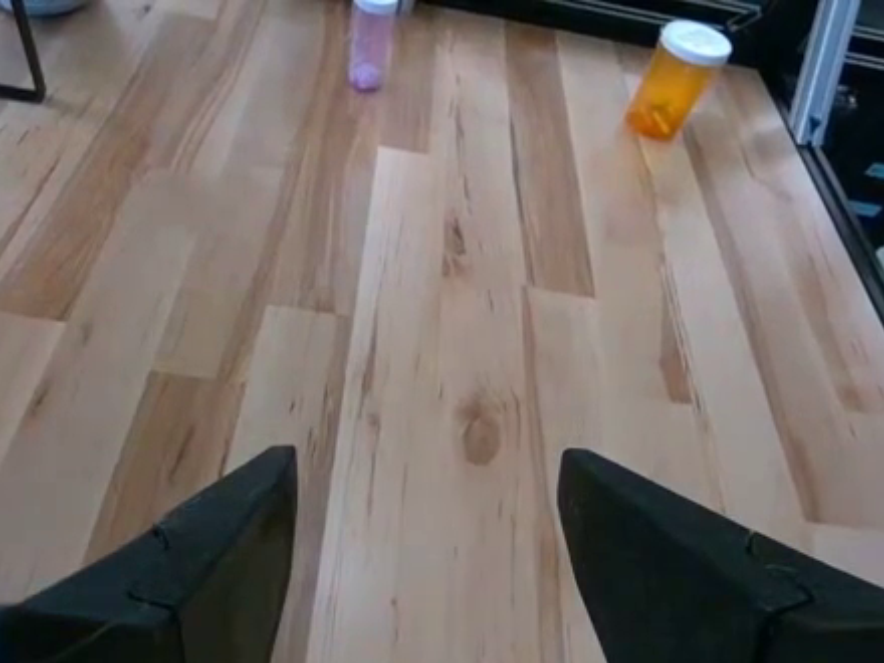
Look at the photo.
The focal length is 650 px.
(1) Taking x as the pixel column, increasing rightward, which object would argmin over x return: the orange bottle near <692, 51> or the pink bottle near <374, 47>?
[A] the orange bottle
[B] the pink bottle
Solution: B
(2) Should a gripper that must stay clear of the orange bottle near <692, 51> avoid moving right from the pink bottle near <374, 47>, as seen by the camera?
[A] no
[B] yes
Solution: B
